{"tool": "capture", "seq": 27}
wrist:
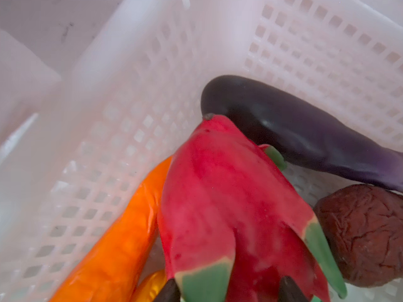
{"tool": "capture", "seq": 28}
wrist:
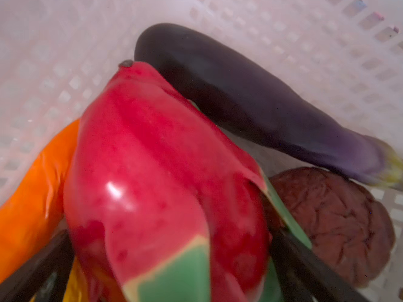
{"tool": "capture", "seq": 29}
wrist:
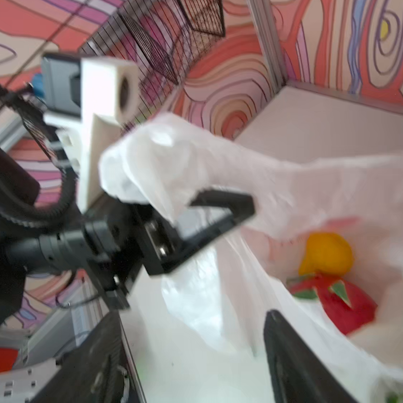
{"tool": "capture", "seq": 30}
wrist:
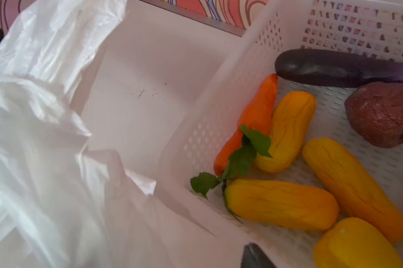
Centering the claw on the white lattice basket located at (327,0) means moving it 23.9 cm right and 5.9 cm up.
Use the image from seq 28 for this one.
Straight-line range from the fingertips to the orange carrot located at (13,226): 6.7 cm.
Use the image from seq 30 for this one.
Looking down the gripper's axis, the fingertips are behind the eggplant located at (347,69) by 27.6 cm.
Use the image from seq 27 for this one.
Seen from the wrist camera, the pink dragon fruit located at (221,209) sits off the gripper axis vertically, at 3.2 cm up.
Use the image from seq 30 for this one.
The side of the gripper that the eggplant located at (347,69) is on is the right.
